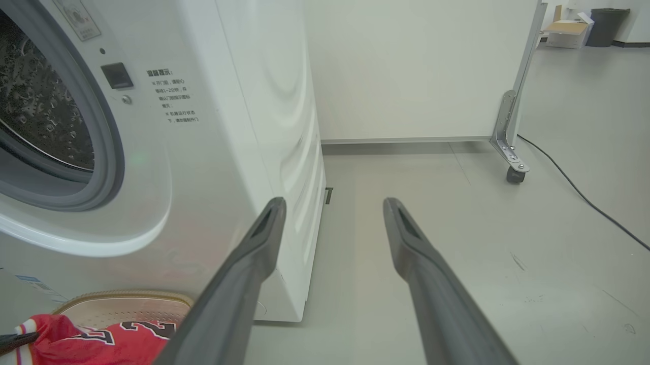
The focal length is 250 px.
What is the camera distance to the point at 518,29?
589mm

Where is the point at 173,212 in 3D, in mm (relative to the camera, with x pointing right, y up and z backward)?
(-162, -33, -267)

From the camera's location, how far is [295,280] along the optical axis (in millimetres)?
391

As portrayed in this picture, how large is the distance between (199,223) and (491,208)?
64.4cm

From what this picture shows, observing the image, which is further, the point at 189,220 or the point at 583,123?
the point at 583,123

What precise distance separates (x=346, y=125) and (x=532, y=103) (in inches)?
35.84

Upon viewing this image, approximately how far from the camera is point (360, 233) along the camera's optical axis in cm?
59.1

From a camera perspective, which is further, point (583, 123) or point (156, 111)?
point (583, 123)

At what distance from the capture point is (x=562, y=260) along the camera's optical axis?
1.552 ft

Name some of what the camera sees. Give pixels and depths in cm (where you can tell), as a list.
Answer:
- perforated drum (41, 116)
- grey gasket (108, 152): 24.5 cm

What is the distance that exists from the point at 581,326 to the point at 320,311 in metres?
0.43

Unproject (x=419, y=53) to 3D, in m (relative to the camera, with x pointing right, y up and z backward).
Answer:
(0.251, 0.339, -0.651)

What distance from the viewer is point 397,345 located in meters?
0.39

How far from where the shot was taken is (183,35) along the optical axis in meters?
0.16

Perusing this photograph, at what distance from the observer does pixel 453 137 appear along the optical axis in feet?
2.59

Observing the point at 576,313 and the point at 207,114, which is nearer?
the point at 207,114

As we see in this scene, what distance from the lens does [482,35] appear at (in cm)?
60.9

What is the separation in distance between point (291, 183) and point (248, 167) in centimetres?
14.2
